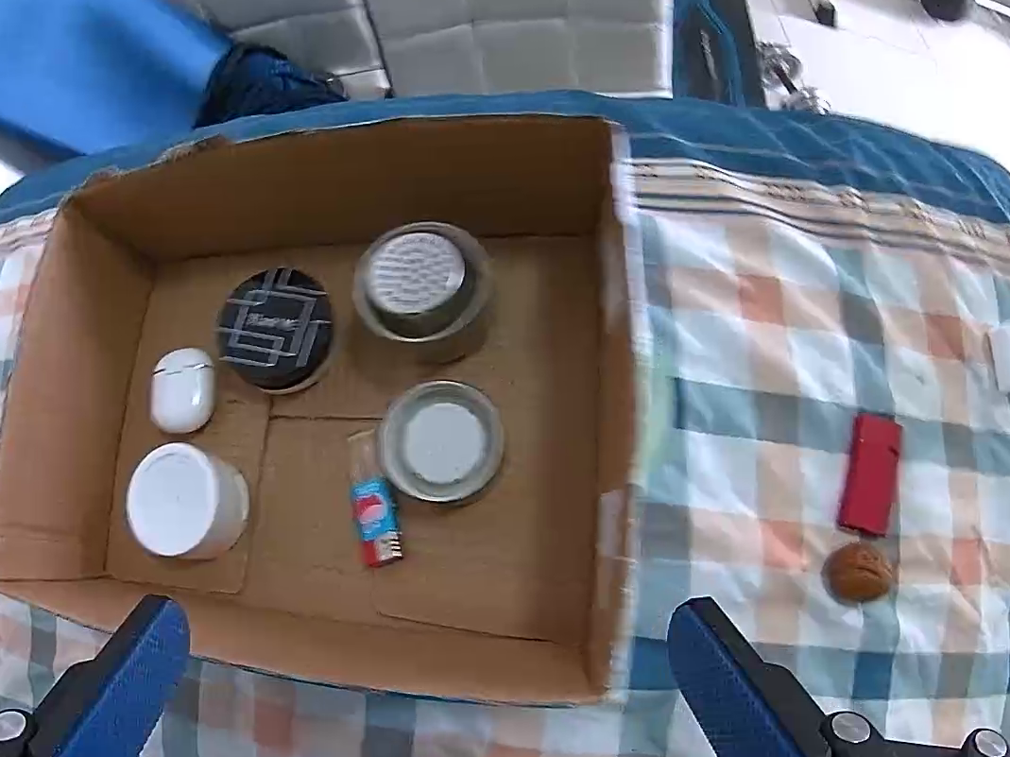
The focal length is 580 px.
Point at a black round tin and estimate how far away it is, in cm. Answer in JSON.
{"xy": [275, 340], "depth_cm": 32.9}
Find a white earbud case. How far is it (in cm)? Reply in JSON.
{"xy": [183, 389], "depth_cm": 34.3}
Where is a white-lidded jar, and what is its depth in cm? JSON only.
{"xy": [179, 502], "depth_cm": 30.9}
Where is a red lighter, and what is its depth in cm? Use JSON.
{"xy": [870, 472], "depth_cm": 26.3}
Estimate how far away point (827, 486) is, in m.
0.27
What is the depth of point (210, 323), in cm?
37.4
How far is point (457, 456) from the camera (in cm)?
29.7
